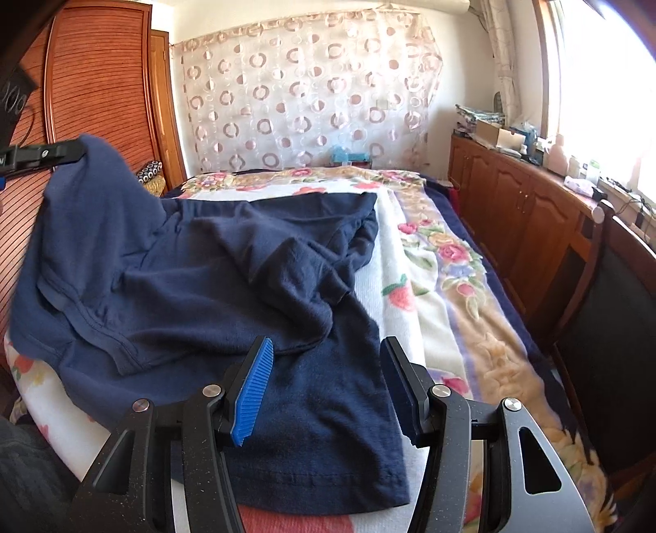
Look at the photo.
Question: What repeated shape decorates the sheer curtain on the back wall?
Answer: Rings or circles

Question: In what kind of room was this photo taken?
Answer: It was taken in a bedroom.

Question: Which is closer to the camera if you compare pixel (267,139) and pixel (472,289)?
Answer: pixel (472,289)

Question: What distance is the floral bedsheet at (431,287) from the camera at (mm)? Roughly is fine. Just the number.
Answer: 583

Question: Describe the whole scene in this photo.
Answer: A dark blue piece of clothing lies spread on a bed with a floral cover, with two black gripper jaws in front of it. Wooden cabinets topped with assorted items stand beneath a bright window on the right, and a slatted wooden door or panel is on the left. A sheer, patterned curtain hangs on the wall at the back.

